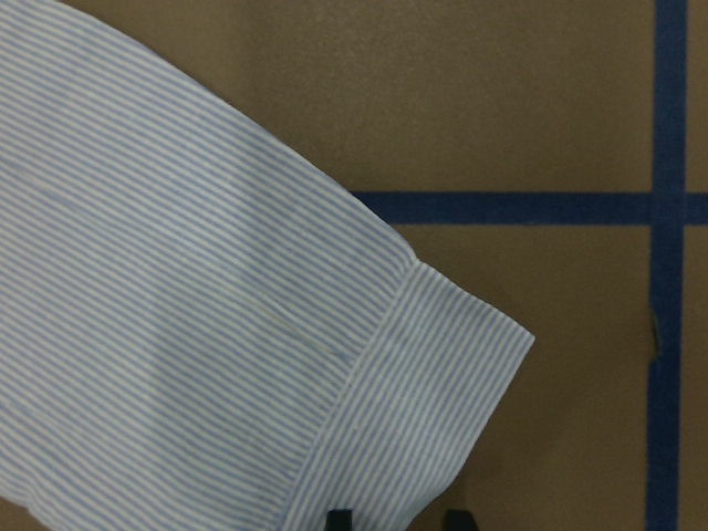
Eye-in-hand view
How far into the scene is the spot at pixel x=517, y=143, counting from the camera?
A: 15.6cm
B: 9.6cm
A
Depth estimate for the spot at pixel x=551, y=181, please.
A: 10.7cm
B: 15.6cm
B
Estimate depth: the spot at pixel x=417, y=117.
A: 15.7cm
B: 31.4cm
A
